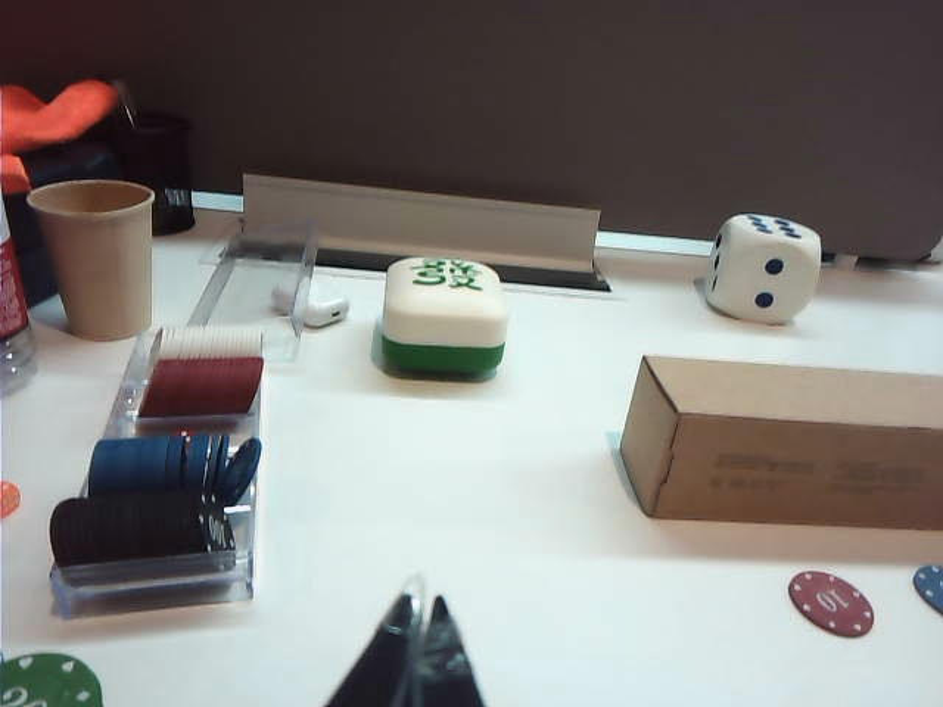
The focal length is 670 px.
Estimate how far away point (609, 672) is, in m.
0.28
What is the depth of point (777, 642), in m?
0.30
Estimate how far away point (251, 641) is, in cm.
27.2
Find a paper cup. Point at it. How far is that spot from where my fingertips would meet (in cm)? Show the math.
Where the fingertips would meet: pixel (418, 623), depth ≈ 9.5 cm
Paper cup: pixel (92, 258), depth ≈ 43.2 cm
Forward = object depth - fingertip depth = 43.2 - 9.5 = 33.7 cm
Right of the fingertips ≈ -24.2 cm
Down from the fingertips ≈ -10.0 cm
Total distance = √(forward² + right² + down²) = √(33.7² + (-24.2)² + (-10.0)²) = 42.7 cm
